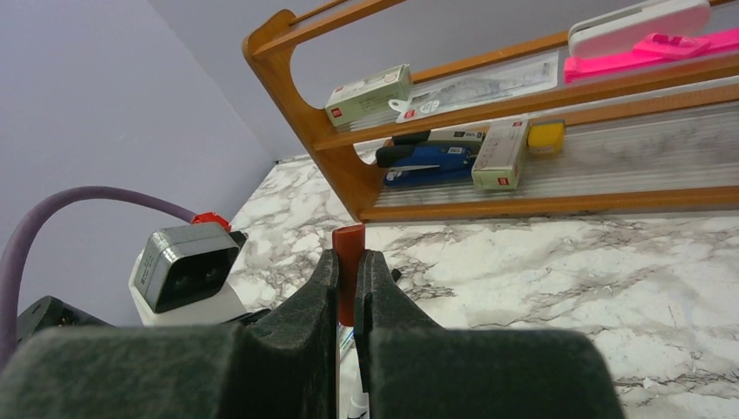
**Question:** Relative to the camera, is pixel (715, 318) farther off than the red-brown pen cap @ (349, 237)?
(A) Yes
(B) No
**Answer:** (A) Yes

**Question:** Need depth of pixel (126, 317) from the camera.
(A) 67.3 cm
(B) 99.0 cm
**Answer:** (A) 67.3 cm

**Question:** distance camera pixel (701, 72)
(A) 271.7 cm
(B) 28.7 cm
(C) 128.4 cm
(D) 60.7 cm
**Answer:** (B) 28.7 cm

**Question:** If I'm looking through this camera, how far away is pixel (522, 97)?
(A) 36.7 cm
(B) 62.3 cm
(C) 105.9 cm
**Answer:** (A) 36.7 cm

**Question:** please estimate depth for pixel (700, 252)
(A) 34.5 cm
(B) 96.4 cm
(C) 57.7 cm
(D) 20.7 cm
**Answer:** (A) 34.5 cm

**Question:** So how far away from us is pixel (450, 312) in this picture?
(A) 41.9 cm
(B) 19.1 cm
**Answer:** (A) 41.9 cm

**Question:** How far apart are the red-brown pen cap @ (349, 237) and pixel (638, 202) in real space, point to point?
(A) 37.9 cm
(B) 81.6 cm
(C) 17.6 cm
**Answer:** (A) 37.9 cm

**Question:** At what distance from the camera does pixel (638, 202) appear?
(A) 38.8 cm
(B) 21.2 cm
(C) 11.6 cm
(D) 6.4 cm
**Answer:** (A) 38.8 cm

